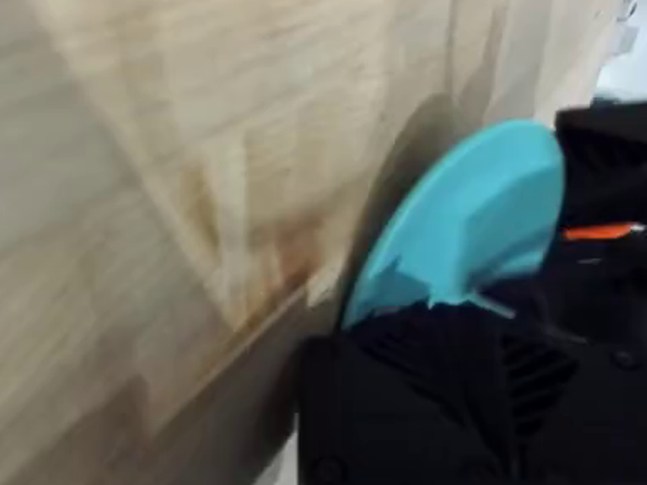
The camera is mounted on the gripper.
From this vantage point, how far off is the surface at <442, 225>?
approximately 19.4 cm
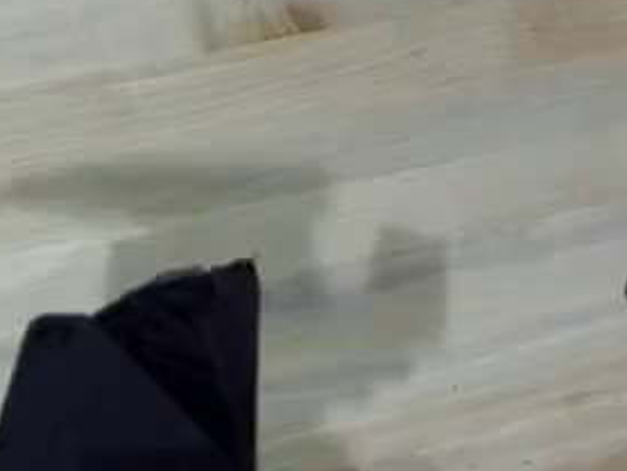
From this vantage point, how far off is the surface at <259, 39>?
approximately 48.3 cm
